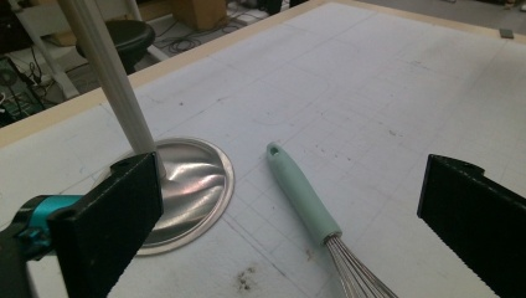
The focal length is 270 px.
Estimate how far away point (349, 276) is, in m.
0.195
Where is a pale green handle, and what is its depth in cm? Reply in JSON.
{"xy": [318, 220], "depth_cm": 21.4}
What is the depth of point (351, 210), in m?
0.245
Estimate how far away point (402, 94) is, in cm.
38.3
